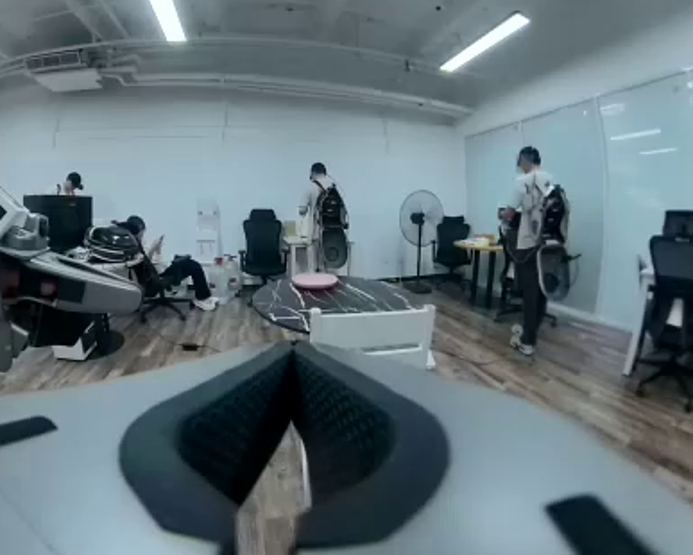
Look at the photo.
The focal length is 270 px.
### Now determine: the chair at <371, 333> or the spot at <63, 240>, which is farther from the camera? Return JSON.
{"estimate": "spot at <63, 240>"}

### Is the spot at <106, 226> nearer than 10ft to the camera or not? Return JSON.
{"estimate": true}

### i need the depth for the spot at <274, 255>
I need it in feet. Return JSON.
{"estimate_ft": 10.8}

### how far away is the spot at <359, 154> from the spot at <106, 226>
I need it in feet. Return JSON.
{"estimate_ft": 10.6}

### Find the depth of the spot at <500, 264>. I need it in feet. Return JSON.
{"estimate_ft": 10.9}

